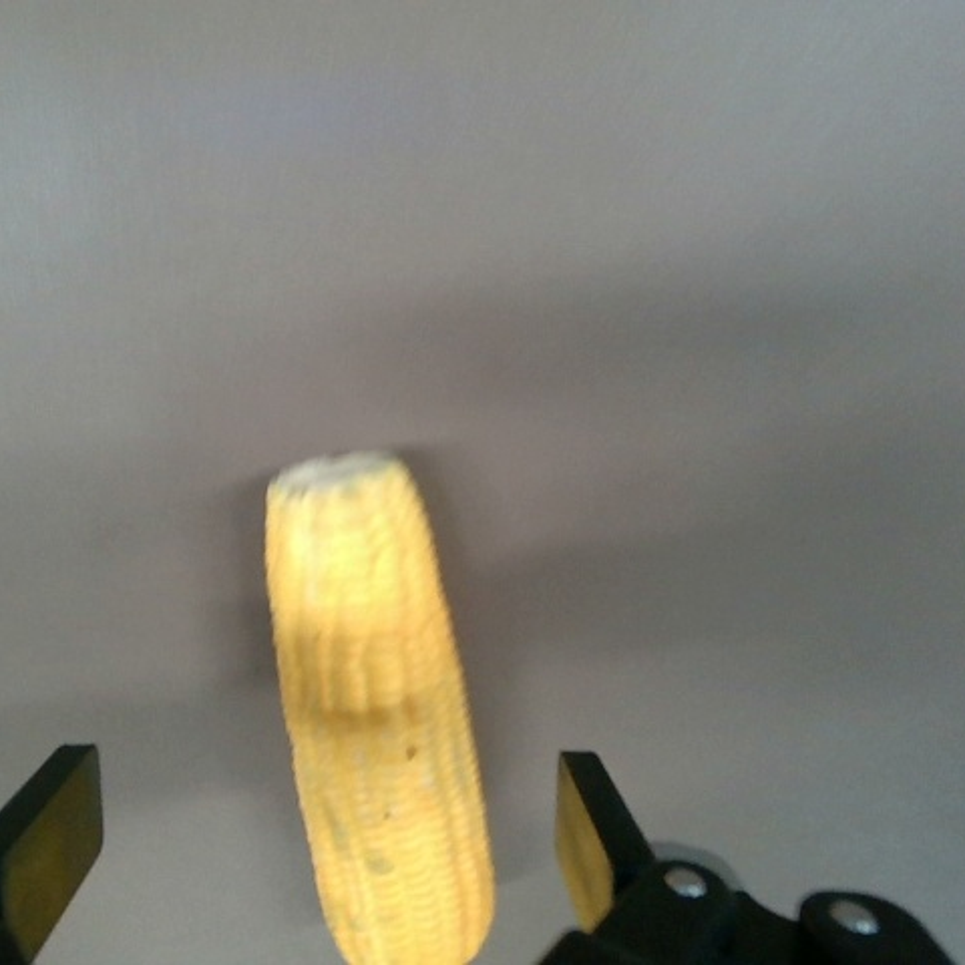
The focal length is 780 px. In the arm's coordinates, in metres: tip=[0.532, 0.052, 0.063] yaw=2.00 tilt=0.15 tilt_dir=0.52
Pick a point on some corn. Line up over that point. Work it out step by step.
Corn: pixel (372, 724)
Spot straight below the gripper: (340, 698)
Error right in the picture ≈ 0.008 m
Error up in the picture ≈ -0.007 m
Picture right, in the arm's axes = (cos(yaw), sin(yaw)) = (cos(2.00), sin(2.00)) = (-0.416, 0.909)
Picture up, in the arm's axes = (-sin(yaw), cos(yaw)) = (-0.909, -0.416)
Move = error right · picture right + error up · picture up = 0.008 · (-0.416, 0.909) + (-0.007) · (-0.909, -0.416) = (0.003, 0.010) m
New position = tip + move = (0.532, 0.052) + (0.003, 0.010) = (0.535, 0.062) m
Length of the move = √(0.003² + 0.010²) = 0.010 m
Lined up to begin with (within 0.02 m)? 0.010 < 0.02, so yes
